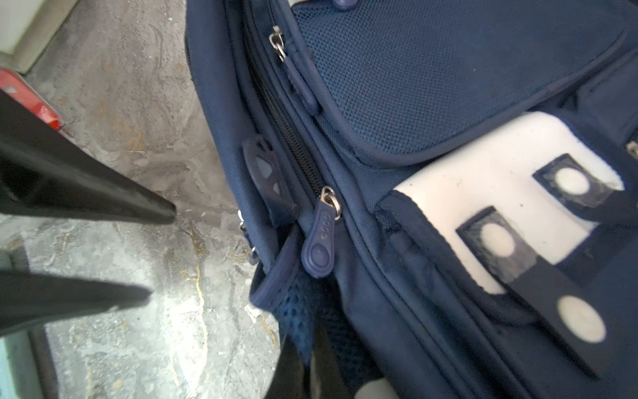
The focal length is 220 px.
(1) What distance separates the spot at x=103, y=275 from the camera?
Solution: 16.0 cm.
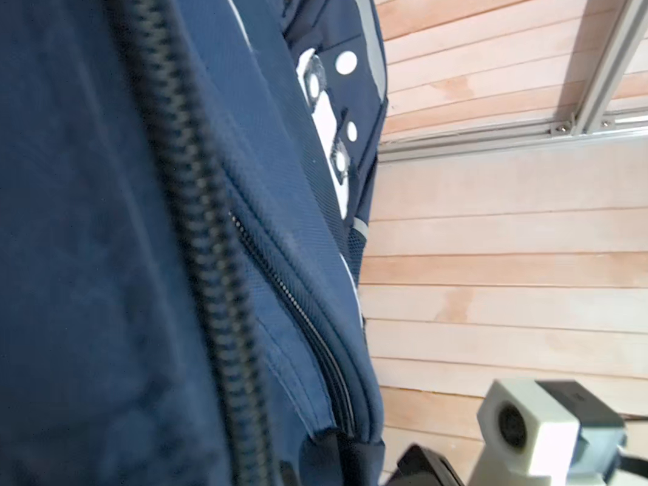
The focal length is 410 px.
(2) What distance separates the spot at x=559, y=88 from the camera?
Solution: 76.0 cm.
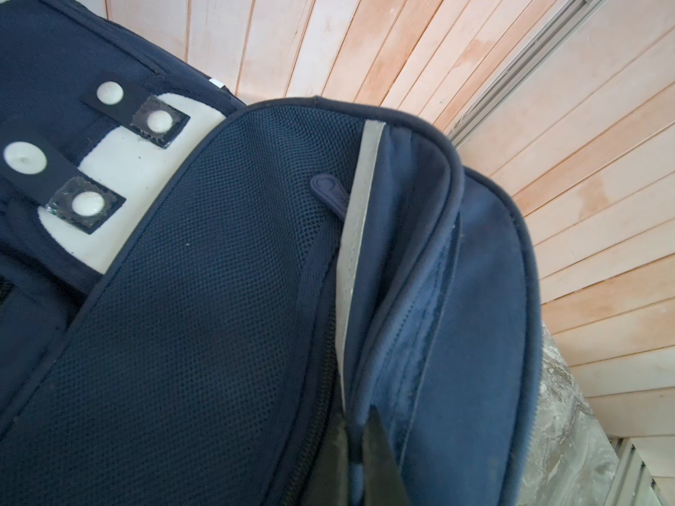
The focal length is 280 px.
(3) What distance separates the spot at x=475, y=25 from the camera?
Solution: 50.4 cm.
